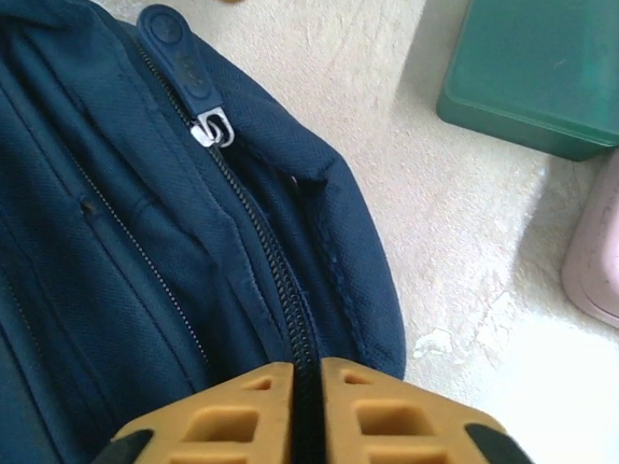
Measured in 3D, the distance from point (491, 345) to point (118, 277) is 130 mm.
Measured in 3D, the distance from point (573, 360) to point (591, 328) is 14 mm.
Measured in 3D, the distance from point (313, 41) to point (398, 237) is 95 mm.
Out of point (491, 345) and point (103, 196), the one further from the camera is point (491, 345).
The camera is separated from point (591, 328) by 157 mm.
